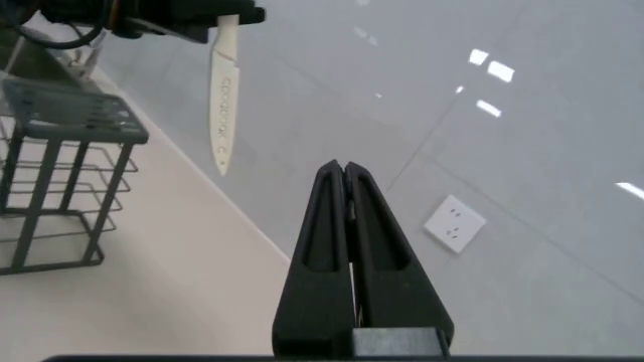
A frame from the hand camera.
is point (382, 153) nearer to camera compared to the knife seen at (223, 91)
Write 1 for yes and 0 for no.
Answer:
0
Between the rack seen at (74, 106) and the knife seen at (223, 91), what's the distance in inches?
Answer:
approx. 7.8 inches
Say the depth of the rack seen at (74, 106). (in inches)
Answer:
approx. 14.4 inches
